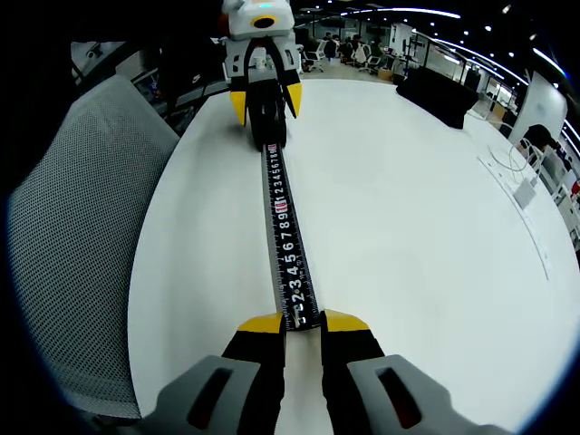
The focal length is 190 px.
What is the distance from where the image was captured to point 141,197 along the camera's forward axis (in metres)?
0.217

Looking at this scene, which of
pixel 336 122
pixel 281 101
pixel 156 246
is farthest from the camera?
pixel 336 122

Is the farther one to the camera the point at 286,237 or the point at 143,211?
the point at 143,211

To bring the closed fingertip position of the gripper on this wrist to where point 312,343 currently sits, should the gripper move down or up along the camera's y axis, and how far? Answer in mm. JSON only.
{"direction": "down", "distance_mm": 22}

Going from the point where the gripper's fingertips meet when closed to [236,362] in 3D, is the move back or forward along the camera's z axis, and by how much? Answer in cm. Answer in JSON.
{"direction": "back", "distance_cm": 7.4}

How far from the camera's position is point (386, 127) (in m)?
0.279

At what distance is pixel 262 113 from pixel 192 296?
0.204 metres

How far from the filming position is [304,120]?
0.950 ft

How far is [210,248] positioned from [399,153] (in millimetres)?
262

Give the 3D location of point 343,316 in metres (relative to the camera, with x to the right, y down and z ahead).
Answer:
(0.024, 0.050, 0.091)

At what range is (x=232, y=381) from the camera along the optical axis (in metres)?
0.043

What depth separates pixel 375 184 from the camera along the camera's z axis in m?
0.196

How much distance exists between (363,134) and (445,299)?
24.6 centimetres

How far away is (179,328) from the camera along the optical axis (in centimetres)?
11.6

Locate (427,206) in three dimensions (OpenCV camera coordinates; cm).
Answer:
(14.3, -1.8, 17.7)

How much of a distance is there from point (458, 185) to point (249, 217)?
0.906ft

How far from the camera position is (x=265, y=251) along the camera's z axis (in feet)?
0.509

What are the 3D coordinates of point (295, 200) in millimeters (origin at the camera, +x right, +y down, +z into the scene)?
(-2, -21, 186)

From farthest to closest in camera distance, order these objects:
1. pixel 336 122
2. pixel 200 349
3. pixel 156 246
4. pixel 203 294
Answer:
pixel 336 122
pixel 156 246
pixel 203 294
pixel 200 349

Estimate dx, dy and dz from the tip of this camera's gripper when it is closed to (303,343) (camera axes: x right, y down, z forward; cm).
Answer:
(-0.1, 2.1, -1.2)

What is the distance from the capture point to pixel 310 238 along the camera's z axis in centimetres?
16.1

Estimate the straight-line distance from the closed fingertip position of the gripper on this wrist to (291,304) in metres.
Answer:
0.011

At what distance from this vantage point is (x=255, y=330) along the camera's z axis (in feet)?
0.260

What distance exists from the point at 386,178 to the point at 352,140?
0.284 feet

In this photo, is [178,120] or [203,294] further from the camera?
[178,120]

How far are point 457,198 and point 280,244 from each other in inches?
8.91

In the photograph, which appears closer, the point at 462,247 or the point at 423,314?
the point at 423,314
